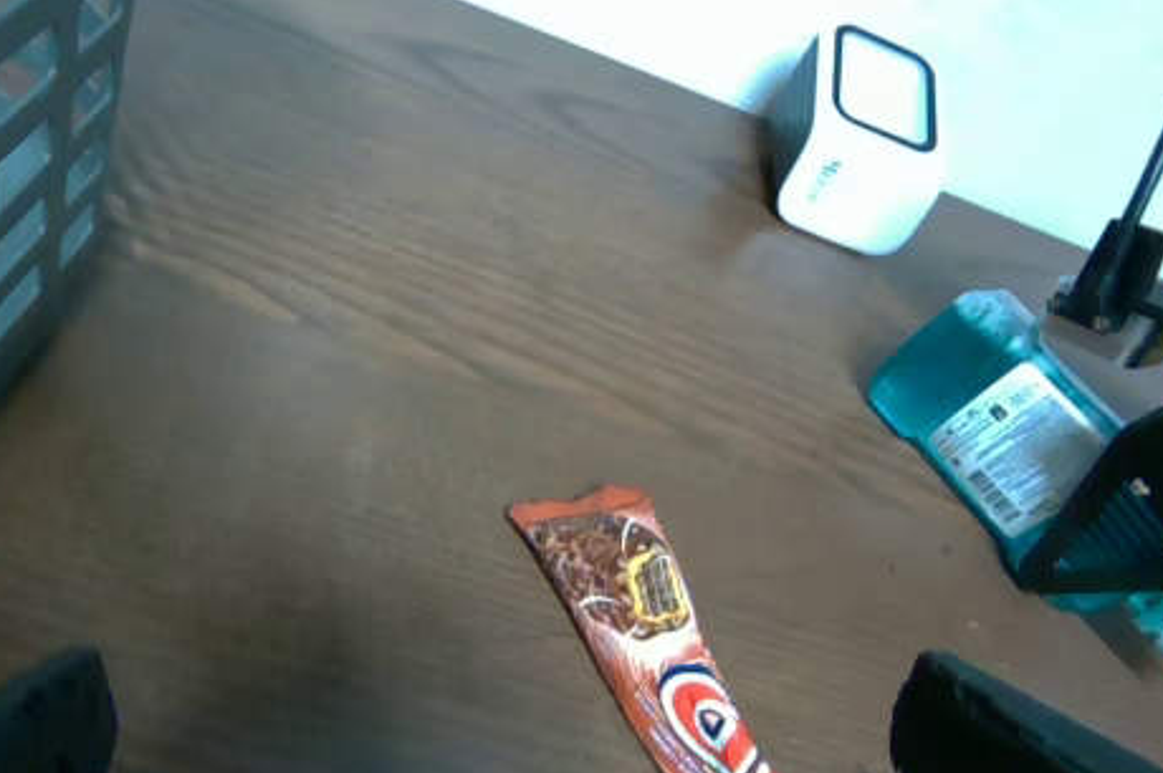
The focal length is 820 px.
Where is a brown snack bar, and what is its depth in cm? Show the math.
Pixel: (597, 536)
Opposite edges: (624, 715), (714, 663)
Size in pixels = sqrt((714 - 624)^2 + (715 - 663)^2) = 104 px
Real size: about 3.2 cm
Depth = focal length * real size / size in pixels = 820 * 3.2 / 104 = 25.2 cm
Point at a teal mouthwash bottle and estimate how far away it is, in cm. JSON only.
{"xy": [979, 395], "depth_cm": 36.4}
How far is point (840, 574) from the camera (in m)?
0.32
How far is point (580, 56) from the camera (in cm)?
55.0
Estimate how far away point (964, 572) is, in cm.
34.8
